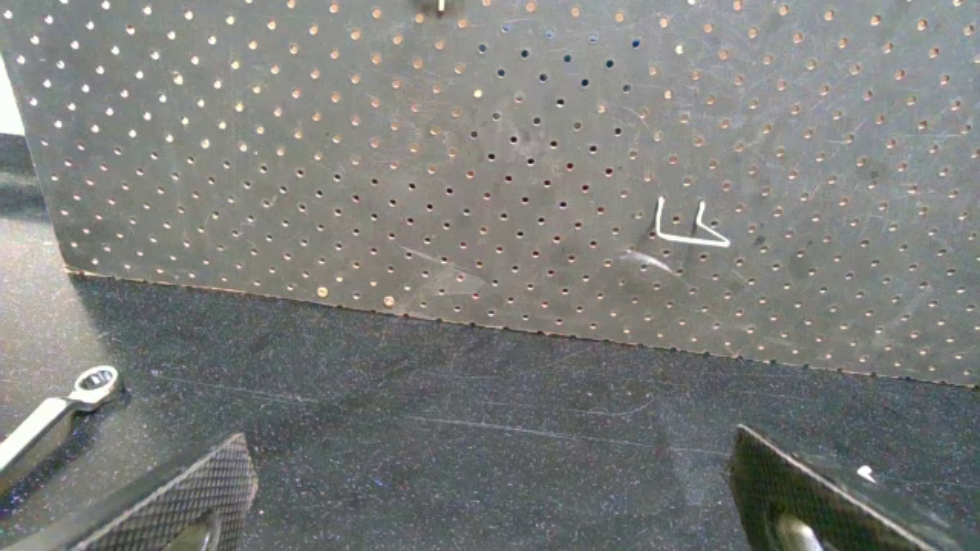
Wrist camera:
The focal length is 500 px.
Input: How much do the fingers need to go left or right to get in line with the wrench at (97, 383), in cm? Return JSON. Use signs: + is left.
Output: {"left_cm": 24.5}
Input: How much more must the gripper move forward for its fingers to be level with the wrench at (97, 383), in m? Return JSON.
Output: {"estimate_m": 0.154}
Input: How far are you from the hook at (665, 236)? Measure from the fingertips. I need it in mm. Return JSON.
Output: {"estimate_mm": 280}
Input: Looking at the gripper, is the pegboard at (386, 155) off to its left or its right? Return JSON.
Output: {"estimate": "left"}
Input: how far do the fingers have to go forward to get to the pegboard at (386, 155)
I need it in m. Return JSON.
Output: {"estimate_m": 0.259}
